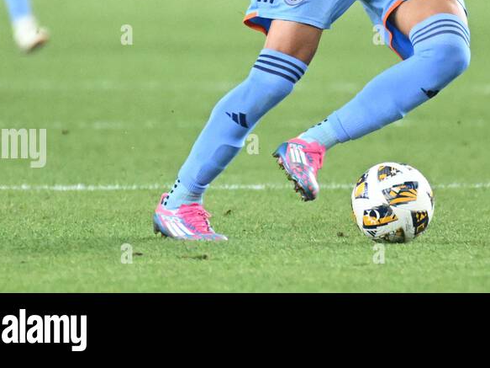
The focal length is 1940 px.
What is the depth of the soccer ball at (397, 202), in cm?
652.3
